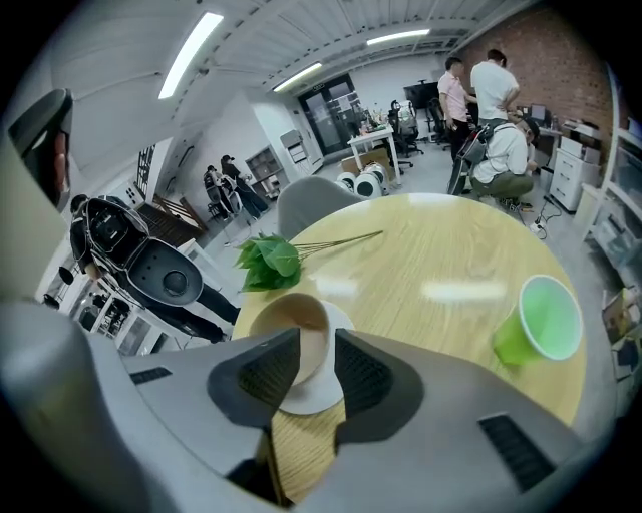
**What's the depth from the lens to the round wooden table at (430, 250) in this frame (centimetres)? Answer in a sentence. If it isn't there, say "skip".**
The depth is 21.7 cm.

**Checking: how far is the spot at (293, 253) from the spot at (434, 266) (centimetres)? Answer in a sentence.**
I'd say 24.0 cm.

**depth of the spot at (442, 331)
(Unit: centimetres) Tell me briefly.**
13.5 cm from the camera.

